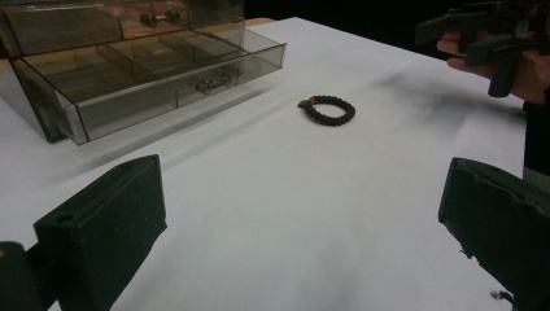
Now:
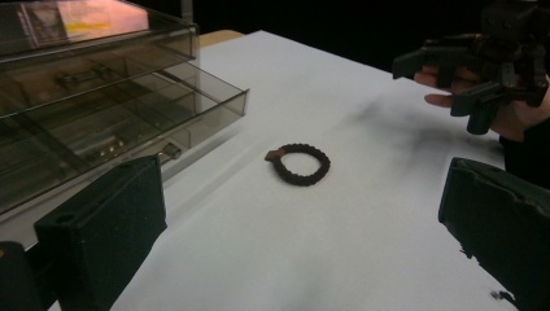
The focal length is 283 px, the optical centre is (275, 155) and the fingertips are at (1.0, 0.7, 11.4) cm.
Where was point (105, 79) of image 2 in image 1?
[176, 23]
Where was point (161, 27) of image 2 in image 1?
out of view
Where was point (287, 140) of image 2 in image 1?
[317, 93]
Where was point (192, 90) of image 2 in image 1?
[237, 48]
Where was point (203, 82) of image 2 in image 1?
[246, 40]
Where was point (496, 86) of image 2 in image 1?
[508, 37]
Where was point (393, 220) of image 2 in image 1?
[410, 156]
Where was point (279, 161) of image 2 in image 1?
[310, 106]
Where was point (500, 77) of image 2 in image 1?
[513, 30]
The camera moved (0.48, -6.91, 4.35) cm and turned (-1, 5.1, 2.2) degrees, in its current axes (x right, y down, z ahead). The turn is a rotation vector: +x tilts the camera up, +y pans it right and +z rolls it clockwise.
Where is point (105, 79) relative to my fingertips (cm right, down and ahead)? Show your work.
Same point in image 1: (176, 23)
Lens distortion: small
Without the rotation = (176, 23) rotated by (1, -5.1, -2.2) degrees = (140, 16)
Shift in y = 16 − 79 = -63 px
Pixels from centre = 16 − 155 = -139 px
Depth = (focal length × move down − pixels from centre × move ahead) / shift = (283 × (-6.91) − (-139) × 4.35) / (-63) = (-1955.53 − (-604.65)) / (-63) = -1350.88 / (-63) = 21.4 cm
Right of the camera ≈ -13.0 cm
Down from the camera ≈ -5.8 cm
From the fingertips = (right, down, depth) − fingertips = (-13.0, -5.8, 21.4) − (1.0, 0.7, 11.4) = (-14.0, -6.5, 10.0) cm
Is that point where the fingertips would close? no
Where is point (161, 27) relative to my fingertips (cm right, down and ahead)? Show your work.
Same point in image 1: out of view, so can't triangulate
Estimated depth ≈ 24.8 cm
Right of the camera ≈ -10.1 cm
Down from the camera ≈ -11.4 cm
From the fingertips = (right, down, depth) − fingertips = (-10.1, -11.4, 24.8) − (1.0, 0.7, 11.4) = (-11.1, -12.1, 13.4) cm
Is that point where the fingertips would close? no
